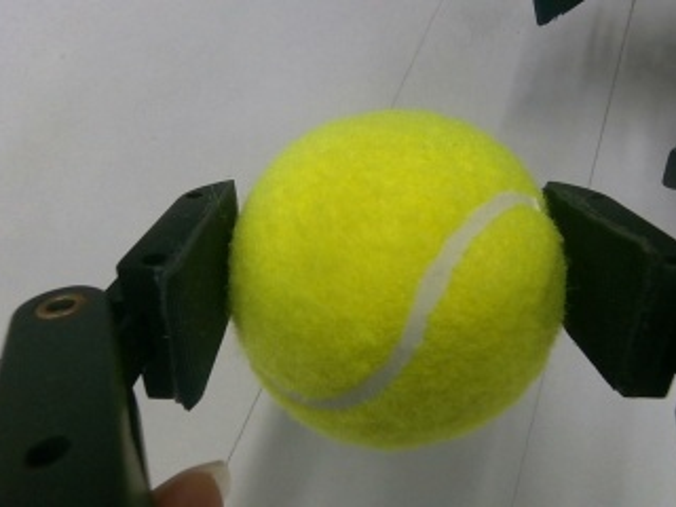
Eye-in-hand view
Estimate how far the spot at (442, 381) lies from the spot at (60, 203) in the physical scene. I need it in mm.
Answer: They're about 162mm apart.
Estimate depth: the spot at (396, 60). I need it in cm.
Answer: 21.4cm.
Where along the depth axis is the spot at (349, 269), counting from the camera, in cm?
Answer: Roughly 7.3cm from the viewpoint.
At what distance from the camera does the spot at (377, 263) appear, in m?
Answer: Roughly 0.072m from the viewpoint.
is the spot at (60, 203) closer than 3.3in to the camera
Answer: nope
